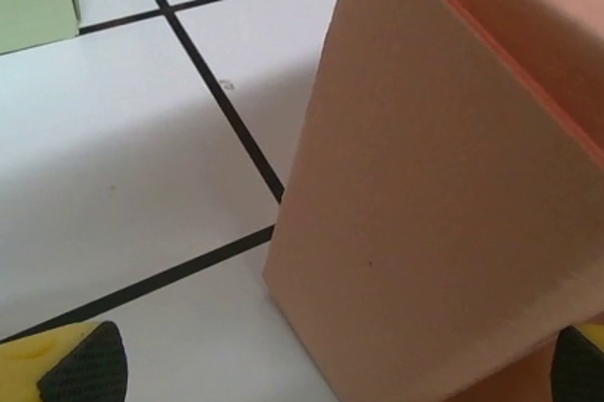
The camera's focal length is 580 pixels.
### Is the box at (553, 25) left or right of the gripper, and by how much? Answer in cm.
1.9 cm right.

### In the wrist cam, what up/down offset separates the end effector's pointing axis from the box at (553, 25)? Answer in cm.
Shift 5.8 cm up to line up.

